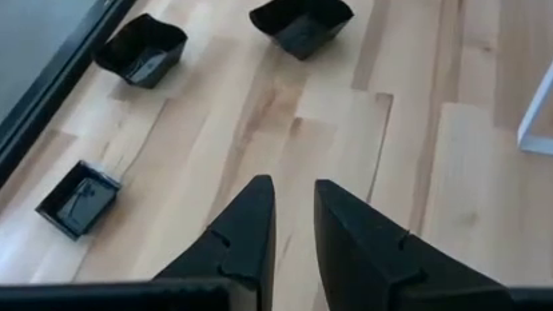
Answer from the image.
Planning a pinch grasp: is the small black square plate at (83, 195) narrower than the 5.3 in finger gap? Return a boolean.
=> True
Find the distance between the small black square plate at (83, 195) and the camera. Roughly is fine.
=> ~16 in.
